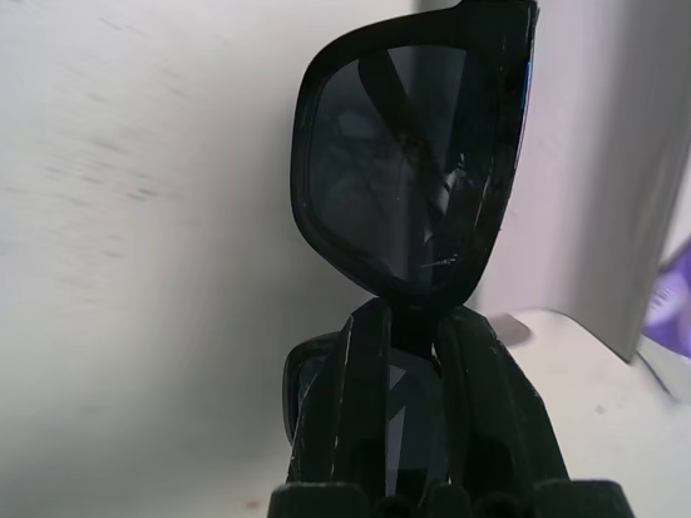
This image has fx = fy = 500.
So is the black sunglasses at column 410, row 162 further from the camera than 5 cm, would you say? Yes.
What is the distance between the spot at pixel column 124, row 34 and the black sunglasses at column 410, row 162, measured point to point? 9.0 cm.
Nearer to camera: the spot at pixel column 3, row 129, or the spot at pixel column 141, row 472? The spot at pixel column 3, row 129.
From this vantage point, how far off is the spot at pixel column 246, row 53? 15.3 cm.
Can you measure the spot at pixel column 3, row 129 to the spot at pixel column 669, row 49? 21.3 cm.
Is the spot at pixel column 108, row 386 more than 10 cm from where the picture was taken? Yes.
